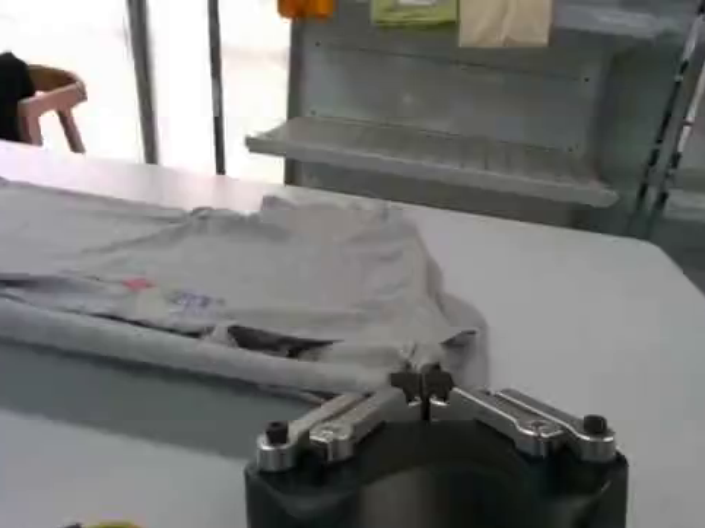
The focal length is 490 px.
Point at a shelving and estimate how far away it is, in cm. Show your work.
Pixel: (537, 172)
Opposite edges: (273, 131), (602, 182)
Apparent span = √((602 − 273)² + (182 − 131)²) = 333 px
True span ≈ 85.2 cm
Distance from the camera = focal length × true span / apparent span = 490 × 85.2 / 333 = 125.4 cm
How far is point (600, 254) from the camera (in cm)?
57.0
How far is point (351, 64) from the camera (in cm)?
141.9
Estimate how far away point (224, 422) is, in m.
0.262
